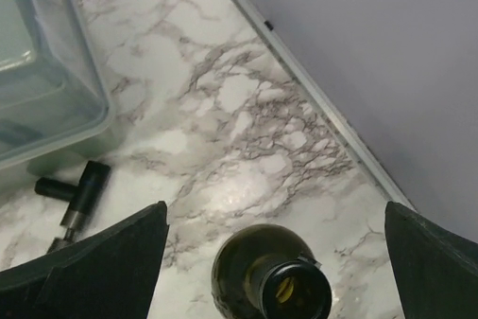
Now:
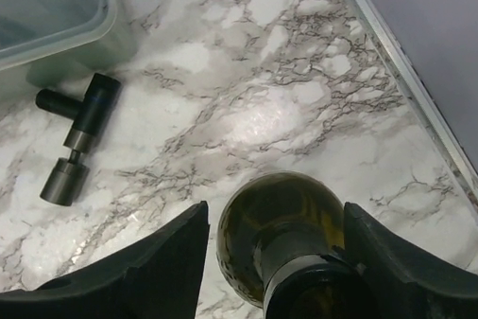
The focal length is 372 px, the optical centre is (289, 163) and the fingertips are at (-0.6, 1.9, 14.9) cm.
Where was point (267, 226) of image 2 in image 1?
[250, 263]
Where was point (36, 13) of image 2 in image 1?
[45, 118]
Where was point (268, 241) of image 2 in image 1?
[252, 272]
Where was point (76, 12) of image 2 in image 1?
[83, 114]
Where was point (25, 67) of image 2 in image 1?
[28, 161]
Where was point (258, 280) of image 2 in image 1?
[251, 308]
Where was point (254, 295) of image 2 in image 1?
out of view
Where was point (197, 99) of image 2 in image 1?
[178, 177]
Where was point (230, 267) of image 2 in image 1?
[224, 301]
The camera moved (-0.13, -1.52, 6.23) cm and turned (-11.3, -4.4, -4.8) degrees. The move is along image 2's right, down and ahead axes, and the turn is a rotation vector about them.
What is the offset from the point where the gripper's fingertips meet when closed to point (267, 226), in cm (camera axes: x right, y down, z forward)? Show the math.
Same point in image 1: (250, 263)
Lens distortion: small
Corrected for the turn = (250, 263) rotated by (11.3, 4.4, 4.8) degrees = (275, 185)
Parallax in y = 185 − 226 = -41 px
Pixels from centre = 185 − 163 = 22 px
Depth = (focal length × move down − pixels from centre × move ahead) ÷ parallax = (372 × (-1.52) − 22 × 6.23) ÷ (-41) = (-565.44 − 137.06) ÷ (-41) = -702.5 ÷ (-41) = 17.1 cm
Right of the camera = (x − centre x) × depth ÷ focal length = (267 − 289) × 17.1 ÷ 372 = -1.0 cm
Down from the camera = (y − centre y) × depth ÷ focal length = (226 − 163) × 17.1 ÷ 372 = 2.9 cm
From the fingertips = (right, down, depth) − fingertips = (-1.0, 2.9, 17.1) − (-0.6, 1.9, 14.9) = (-0.4, 1.0, 2.2) cm
Between the fingers? no
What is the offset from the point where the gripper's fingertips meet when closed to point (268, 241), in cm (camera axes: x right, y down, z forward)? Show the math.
Same point in image 1: (252, 272)
Lens distortion: small
Corrected for the turn = (252, 272) rotated by (11.3, 4.4, 4.8) degrees = (276, 193)
Parallax in y = 193 − 241 = -48 px
Pixels from centre = 193 − 163 = 30 px
Depth = (focal length × move down − pixels from centre × move ahead) ÷ parallax = (372 × (-1.52) − 30 × 6.23) ÷ (-48) = (-565.44 − 186.9) ÷ (-48) = -752.34 ÷ (-48) = 15.7 cm
Right of the camera = (x − centre x) × depth ÷ focal length = (268 − 289) × 15.7 ÷ 372 = -0.9 cm
Down from the camera = (y − centre y) × depth ÷ focal length = (241 − 163) × 15.7 ÷ 372 = 3.3 cm
From the fingertips = (right, down, depth) − fingertips = (-0.9, 3.3, 15.7) − (-0.6, 1.9, 14.9) = (-0.3, 1.4, 0.8) cm
Between the fingers? maybe
